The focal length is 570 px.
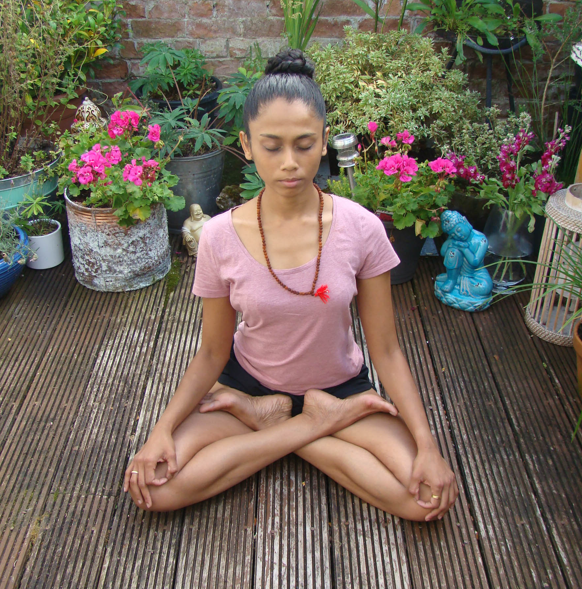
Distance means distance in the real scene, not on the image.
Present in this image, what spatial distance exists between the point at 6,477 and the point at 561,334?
2200 mm

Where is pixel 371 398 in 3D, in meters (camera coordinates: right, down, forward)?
(0.25, 0.32, 1.76)

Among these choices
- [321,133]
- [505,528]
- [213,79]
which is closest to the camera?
[321,133]

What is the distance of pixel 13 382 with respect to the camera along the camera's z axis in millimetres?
2270

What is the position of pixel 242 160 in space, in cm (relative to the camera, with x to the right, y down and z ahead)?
(-27, -75, 315)

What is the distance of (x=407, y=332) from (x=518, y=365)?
18.8 inches

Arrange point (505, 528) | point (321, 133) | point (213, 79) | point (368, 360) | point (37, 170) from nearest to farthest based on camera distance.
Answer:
point (321, 133) < point (505, 528) < point (368, 360) < point (37, 170) < point (213, 79)

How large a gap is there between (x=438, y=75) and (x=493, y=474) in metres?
2.01

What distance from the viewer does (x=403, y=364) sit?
1.73 m

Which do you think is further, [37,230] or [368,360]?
[37,230]

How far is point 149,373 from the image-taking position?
7.59 ft

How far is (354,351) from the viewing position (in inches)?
73.8

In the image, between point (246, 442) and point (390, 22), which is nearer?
point (246, 442)

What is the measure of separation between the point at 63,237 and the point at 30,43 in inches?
38.1

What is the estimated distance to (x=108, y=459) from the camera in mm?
1955

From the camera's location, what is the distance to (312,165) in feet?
4.72

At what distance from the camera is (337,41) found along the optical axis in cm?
335

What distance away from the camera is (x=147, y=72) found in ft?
10.3

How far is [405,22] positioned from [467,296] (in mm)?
1721

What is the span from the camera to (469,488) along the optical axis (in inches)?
72.9

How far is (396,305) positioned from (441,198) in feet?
1.75

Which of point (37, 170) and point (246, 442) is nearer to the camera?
point (246, 442)

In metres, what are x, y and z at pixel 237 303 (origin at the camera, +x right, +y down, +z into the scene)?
(-0.16, 0.03, 1.65)
